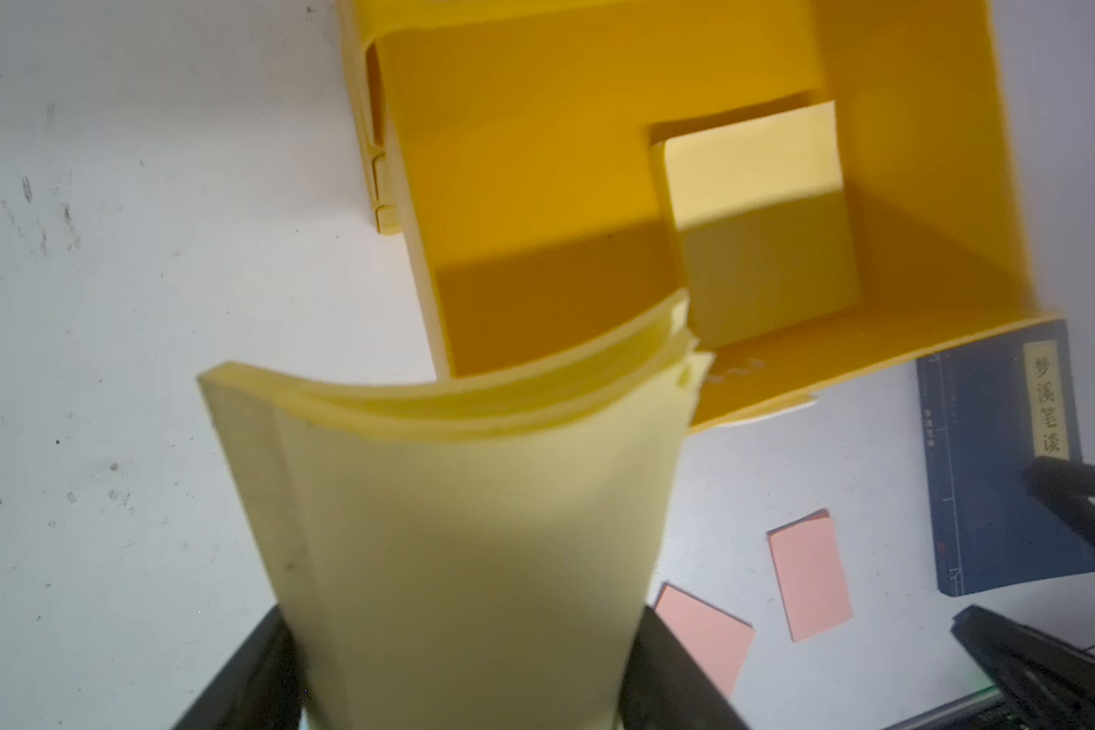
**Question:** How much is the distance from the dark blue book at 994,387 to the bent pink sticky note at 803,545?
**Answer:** 19.4 centimeters

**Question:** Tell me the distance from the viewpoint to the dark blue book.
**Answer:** 40.3 centimeters

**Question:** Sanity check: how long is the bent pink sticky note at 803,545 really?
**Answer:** 7.9 centimeters

